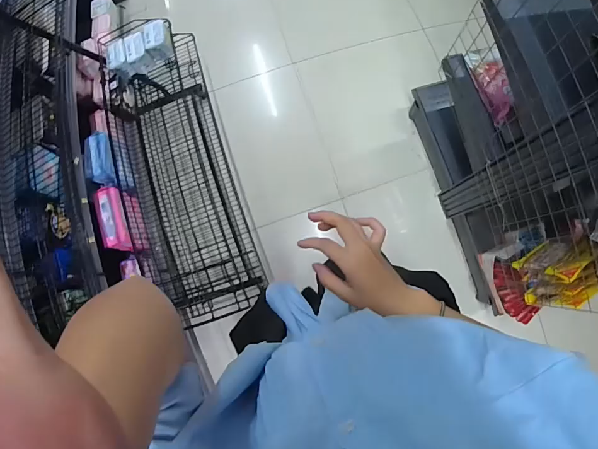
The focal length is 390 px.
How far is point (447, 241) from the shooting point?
1.43m

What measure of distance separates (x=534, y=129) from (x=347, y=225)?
0.52 m

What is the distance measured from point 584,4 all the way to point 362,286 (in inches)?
21.71

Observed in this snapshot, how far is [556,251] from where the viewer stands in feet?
2.77

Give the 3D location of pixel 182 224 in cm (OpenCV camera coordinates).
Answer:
(-35.9, 0.4, 115.6)

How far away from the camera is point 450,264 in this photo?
1445 mm

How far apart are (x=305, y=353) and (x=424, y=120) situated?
1214mm

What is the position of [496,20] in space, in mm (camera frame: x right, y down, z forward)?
(416, -435, 665)

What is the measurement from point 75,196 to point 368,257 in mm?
906

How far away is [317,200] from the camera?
1.45 m

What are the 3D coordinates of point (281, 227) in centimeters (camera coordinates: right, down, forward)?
(-7.0, 1.0, 151.8)

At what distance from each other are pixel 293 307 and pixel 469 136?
79.5 centimetres

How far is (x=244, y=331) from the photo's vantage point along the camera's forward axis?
0.72m

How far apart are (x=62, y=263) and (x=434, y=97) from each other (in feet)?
4.29

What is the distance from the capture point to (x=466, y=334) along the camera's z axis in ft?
1.01

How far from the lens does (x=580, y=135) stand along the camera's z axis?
53.0cm

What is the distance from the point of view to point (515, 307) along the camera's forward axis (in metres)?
1.11

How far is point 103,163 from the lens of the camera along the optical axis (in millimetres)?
1133
